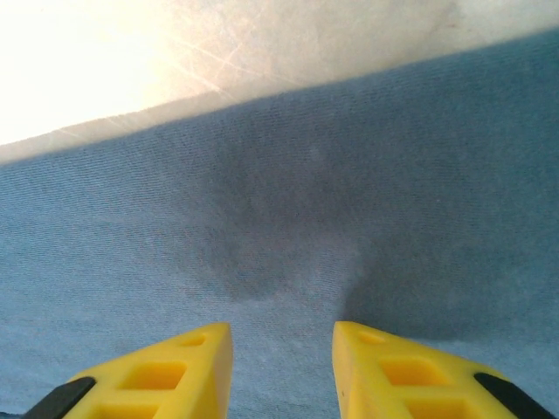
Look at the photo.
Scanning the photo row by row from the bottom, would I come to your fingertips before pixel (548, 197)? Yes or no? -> Yes
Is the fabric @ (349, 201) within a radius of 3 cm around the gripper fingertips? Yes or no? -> No
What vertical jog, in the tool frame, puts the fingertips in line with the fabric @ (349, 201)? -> 3.8 cm up
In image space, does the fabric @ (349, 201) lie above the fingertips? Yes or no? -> Yes
